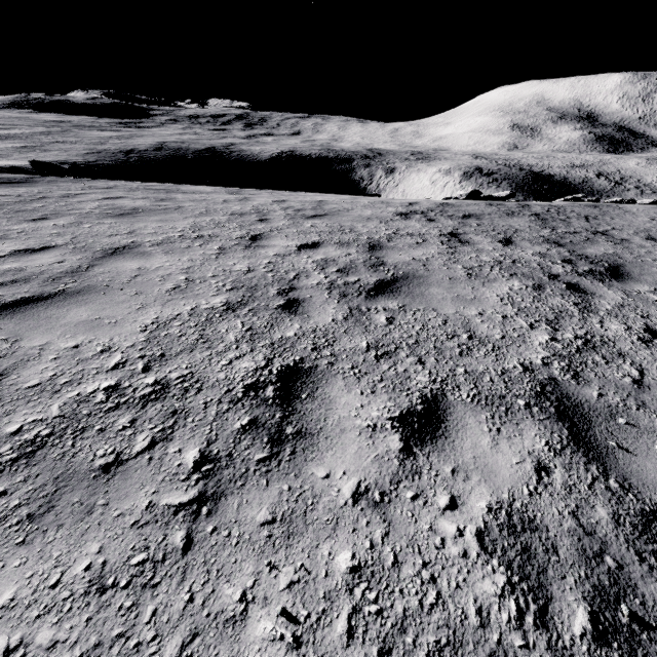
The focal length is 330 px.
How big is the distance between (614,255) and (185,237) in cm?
806

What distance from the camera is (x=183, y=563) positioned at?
4.97 ft

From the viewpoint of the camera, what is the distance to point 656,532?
5.79 feet

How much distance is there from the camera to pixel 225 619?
1351 mm

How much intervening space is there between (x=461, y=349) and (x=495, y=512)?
64.5 inches

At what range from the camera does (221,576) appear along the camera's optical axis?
1.48m

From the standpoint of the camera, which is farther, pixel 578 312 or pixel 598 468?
pixel 578 312

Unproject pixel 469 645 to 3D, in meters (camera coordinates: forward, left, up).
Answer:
(1.33, -0.57, -1.28)

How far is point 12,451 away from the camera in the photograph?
1.96m

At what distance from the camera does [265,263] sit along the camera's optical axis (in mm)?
4883

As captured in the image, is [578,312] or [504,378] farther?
[578,312]

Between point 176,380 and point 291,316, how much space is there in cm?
136

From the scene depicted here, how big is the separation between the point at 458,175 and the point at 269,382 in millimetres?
86493

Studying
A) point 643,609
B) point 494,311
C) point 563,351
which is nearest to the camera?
point 643,609

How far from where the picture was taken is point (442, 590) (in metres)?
1.48

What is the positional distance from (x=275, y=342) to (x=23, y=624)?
2.20 meters

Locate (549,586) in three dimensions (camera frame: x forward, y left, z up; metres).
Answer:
(1.52, -1.02, -1.19)

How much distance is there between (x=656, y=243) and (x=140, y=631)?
10586 mm

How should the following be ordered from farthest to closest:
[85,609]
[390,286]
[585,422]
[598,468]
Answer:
[390,286] > [585,422] > [598,468] > [85,609]

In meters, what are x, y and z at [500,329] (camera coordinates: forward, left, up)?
(3.57, -1.87, -0.01)

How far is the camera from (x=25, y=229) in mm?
5598

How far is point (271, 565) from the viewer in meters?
1.53

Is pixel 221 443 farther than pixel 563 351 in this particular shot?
No
